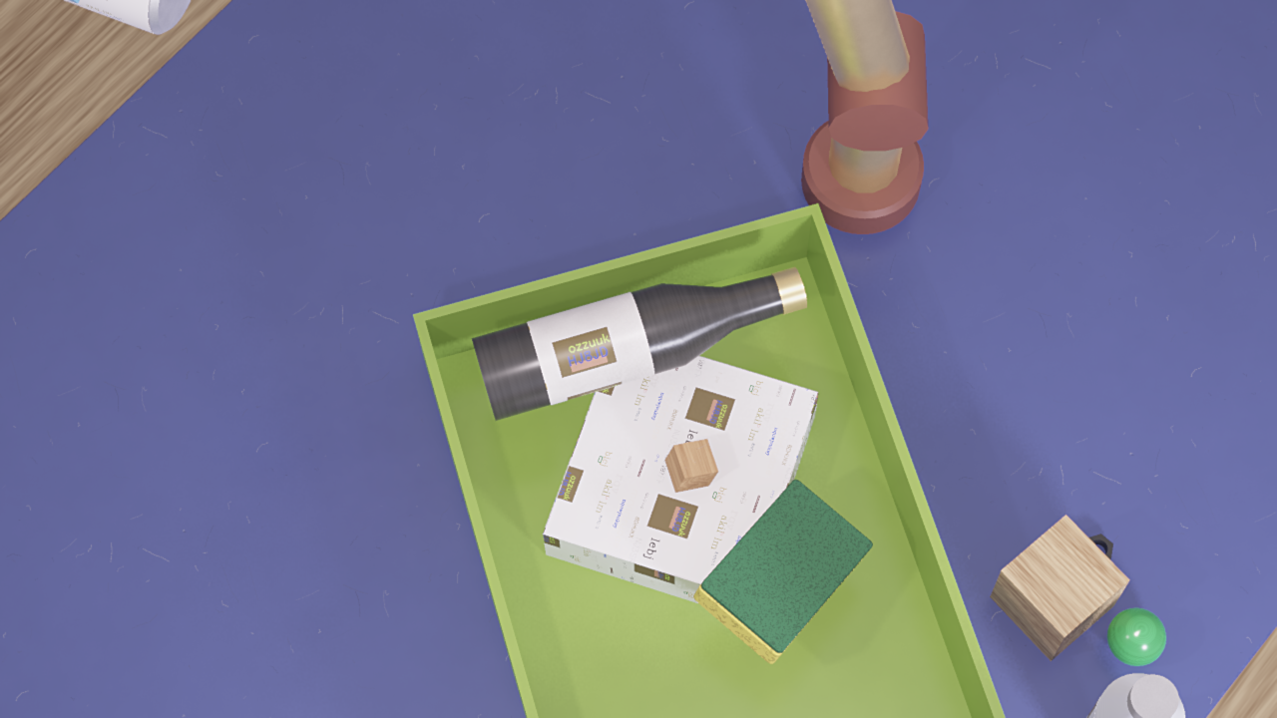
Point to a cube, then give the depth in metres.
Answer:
(1059, 587), 1.594 metres

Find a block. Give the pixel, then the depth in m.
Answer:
(691,465), 1.610 m

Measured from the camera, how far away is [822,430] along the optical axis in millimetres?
1702

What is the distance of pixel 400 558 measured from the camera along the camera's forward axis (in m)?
1.671

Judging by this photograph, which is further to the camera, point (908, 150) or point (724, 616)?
point (908, 150)

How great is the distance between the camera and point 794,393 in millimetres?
1661

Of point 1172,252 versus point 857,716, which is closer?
point 857,716

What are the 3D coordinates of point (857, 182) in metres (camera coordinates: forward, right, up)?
(1.725, 0.160, 0.129)

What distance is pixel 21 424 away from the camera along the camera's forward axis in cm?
171.4

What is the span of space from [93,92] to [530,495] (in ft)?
3.880

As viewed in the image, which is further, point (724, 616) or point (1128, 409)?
point (1128, 409)

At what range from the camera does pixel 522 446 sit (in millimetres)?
1700

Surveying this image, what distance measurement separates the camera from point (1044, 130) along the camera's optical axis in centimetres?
179.6

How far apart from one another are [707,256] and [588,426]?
0.156 m

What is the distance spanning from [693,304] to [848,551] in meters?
0.200

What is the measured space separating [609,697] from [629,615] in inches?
2.36

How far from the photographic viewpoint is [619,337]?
1616 millimetres

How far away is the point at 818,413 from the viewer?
1.707 m

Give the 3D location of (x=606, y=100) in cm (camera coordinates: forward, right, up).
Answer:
(181.1, -2.5, 19.9)
